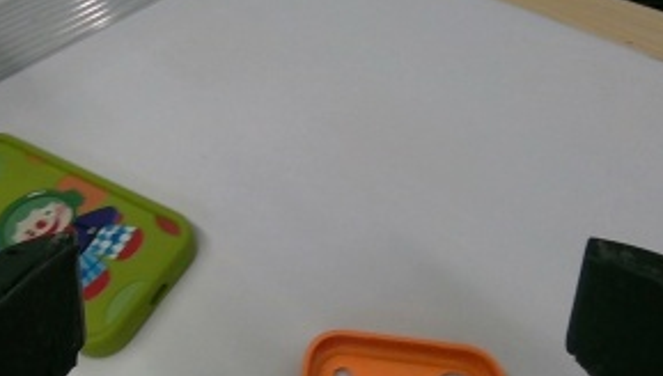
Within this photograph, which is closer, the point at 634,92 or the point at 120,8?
the point at 634,92

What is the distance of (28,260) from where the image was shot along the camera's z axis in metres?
0.07

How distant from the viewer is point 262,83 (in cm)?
31.5

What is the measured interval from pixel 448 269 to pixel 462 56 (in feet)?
0.53

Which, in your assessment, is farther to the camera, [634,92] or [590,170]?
[634,92]

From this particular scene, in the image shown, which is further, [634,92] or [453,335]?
[634,92]

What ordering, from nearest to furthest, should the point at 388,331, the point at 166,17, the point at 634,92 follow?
the point at 388,331 < the point at 634,92 < the point at 166,17

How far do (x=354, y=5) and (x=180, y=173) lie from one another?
7.51 inches

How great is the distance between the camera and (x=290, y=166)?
0.27m

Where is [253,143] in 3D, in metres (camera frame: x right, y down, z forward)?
(-0.045, -0.025, 0.281)

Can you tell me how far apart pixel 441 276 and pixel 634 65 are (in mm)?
202

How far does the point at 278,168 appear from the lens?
0.27 metres

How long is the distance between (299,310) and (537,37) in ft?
0.81

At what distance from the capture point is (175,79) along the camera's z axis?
1.042 feet

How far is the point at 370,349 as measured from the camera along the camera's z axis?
20.3 centimetres

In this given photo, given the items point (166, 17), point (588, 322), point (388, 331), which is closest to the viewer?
point (588, 322)

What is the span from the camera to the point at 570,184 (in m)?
0.27

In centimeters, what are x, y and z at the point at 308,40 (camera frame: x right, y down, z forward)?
(-1.7, -10.1, 34.5)

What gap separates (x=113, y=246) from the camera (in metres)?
0.22

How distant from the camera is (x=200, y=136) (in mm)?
284

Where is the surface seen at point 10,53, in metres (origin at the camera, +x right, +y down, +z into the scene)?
(-0.227, -0.096, 0.332)

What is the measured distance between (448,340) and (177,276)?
0.398 feet

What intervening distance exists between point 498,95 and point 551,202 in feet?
0.27
